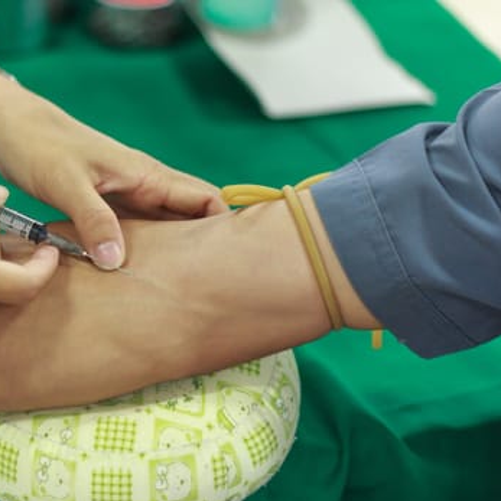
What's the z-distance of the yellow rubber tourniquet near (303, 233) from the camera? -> about 0.760 m
